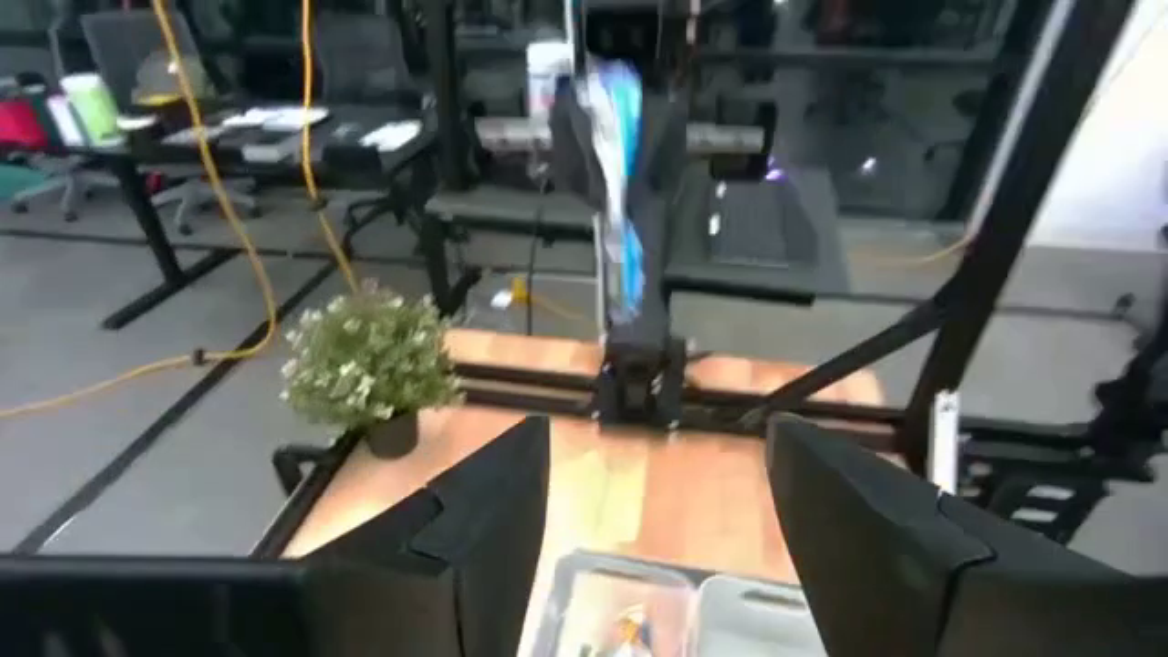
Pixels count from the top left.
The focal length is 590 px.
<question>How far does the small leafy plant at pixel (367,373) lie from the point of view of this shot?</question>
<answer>Approx. 646 mm</answer>
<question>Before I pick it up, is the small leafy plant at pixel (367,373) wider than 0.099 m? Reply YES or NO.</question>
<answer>YES</answer>
